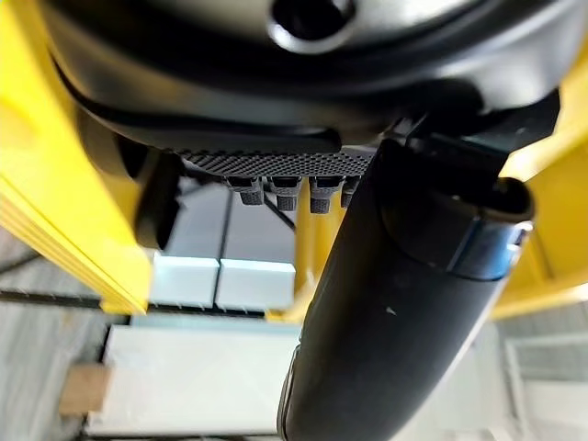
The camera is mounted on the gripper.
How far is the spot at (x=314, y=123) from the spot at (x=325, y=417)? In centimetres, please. 7.6 centimetres
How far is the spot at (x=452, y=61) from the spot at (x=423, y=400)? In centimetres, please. 7.8 centimetres
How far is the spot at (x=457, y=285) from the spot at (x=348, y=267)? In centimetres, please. 2.3 centimetres
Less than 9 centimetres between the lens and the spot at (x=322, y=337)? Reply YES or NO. YES
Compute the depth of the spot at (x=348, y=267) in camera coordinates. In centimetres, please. 6.6 centimetres
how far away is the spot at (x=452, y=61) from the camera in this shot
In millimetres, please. 47 millimetres
